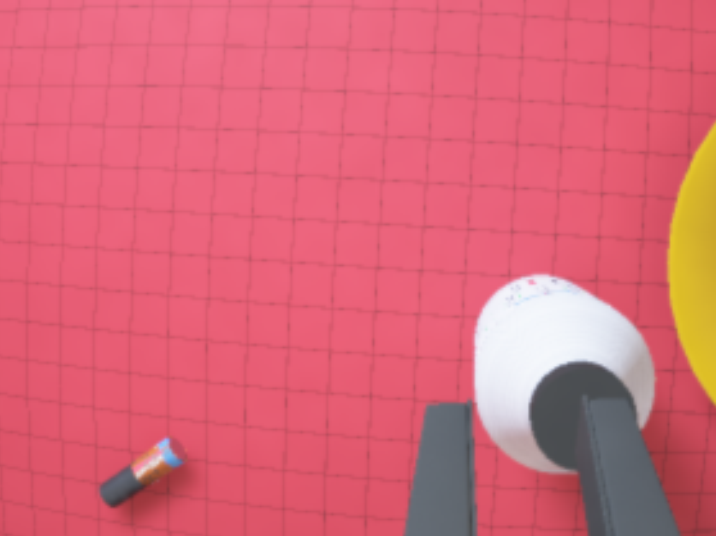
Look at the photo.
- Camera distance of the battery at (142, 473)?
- Along the camera's viewing axis, the battery at (142, 473) is 38.7 cm out.
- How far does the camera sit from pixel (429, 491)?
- Pixel (429, 491) is at a depth of 9.5 cm.
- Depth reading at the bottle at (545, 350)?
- The camera is separated from the bottle at (545, 350) by 24.4 cm.
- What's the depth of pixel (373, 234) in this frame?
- Pixel (373, 234) is at a depth of 37.9 cm.
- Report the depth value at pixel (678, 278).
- Relative to the camera, pixel (678, 278) sits at a depth of 33.8 cm.
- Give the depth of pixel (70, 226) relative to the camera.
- Pixel (70, 226) lies at roughly 40.0 cm from the camera.
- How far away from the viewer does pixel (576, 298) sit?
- In camera coordinates, pixel (576, 298) has a depth of 26.2 cm.
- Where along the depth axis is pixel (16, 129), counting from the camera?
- The distance from the camera to pixel (16, 129) is 40.2 cm.
